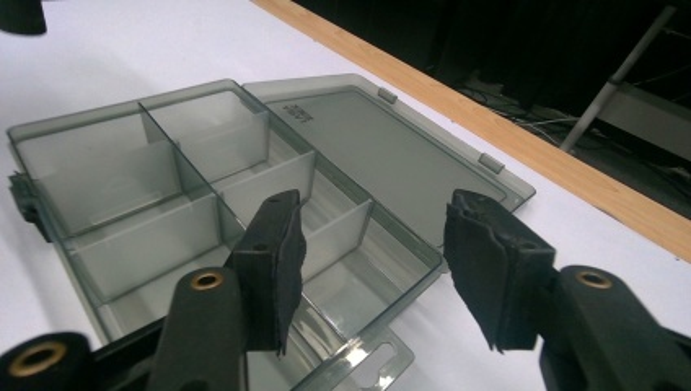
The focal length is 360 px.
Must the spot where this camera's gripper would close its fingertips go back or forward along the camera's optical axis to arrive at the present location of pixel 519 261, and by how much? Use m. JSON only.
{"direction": "back", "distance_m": 0.044}

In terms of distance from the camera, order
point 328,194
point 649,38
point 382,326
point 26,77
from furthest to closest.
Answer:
point 649,38 → point 26,77 → point 328,194 → point 382,326

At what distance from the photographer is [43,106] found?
10.40 inches

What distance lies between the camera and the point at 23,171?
16.6 centimetres

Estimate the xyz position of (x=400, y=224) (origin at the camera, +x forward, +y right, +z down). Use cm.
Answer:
(18.3, 2.8, 1.5)

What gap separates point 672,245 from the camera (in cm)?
29.5

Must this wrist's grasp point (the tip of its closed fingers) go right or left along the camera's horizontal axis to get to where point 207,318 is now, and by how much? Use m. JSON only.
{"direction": "left", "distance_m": 0.029}

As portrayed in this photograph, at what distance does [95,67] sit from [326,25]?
31.4cm

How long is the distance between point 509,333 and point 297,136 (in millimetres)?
175

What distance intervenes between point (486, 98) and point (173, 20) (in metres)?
1.738

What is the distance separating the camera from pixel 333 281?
198 millimetres

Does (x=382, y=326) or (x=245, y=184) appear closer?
(x=382, y=326)

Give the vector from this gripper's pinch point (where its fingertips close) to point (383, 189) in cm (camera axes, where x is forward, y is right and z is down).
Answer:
(14.2, 1.9, -1.1)

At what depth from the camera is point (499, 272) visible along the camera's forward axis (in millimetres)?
72

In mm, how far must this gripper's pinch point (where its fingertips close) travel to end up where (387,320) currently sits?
57

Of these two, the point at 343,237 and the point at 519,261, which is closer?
the point at 519,261

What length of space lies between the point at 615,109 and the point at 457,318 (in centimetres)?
152.3

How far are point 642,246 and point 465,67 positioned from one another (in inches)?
65.90

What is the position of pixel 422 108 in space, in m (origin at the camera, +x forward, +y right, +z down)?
(0.348, 0.077, -0.086)

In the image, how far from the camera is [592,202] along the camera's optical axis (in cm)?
32.1

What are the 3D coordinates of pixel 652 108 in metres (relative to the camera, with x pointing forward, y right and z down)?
(1.243, 1.087, -0.308)

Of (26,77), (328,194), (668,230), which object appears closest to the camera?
(328,194)

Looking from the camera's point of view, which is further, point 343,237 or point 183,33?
point 183,33

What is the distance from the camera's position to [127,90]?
0.972 feet

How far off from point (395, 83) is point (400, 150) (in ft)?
0.532

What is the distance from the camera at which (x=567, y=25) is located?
5.115 ft

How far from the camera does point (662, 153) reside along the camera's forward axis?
5.209ft
